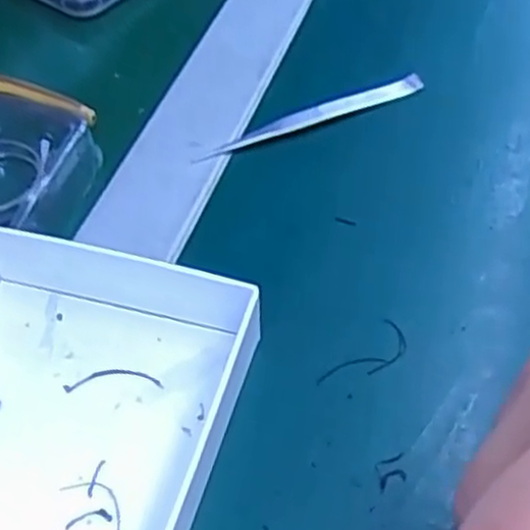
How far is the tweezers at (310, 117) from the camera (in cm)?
33.0
